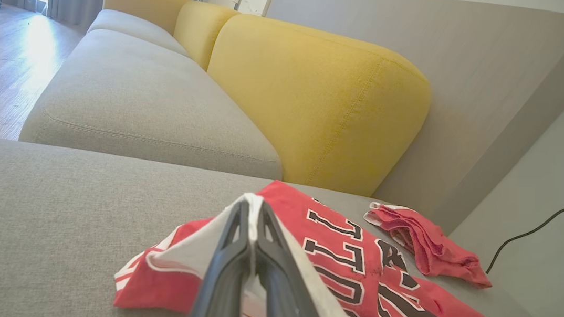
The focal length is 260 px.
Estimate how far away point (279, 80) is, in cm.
82.9
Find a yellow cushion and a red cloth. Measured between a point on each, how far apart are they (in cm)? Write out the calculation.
Yellow cushion: pixel (331, 93), depth ≈ 63.2 cm
Red cloth: pixel (442, 259), depth ≈ 36.7 cm
Difference across the image ≈ 34.7 cm
Depth difference = 63.2 - 36.7 = 26.5 cm
Straight-line distance = √(difference across the image² + depth difference²) = √(34.7² + 26.5²) = 43.7 cm
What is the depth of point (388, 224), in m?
0.42
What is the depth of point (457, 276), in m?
0.37
